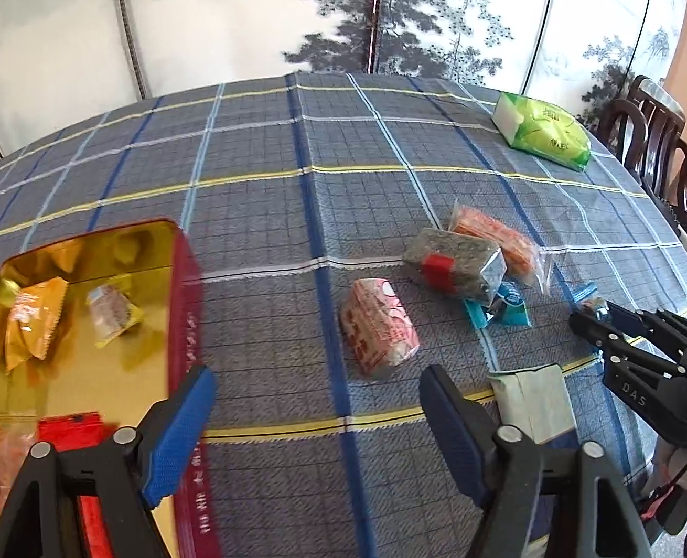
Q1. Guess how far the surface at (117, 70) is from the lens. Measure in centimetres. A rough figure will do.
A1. 45 cm

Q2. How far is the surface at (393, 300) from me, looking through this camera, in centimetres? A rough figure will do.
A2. 18 cm

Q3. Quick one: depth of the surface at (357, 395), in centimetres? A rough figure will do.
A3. 17 cm

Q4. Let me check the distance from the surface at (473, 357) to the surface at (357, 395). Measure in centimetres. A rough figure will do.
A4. 8 cm

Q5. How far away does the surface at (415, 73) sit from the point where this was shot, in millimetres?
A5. 616 mm

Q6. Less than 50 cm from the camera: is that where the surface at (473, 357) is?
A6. yep

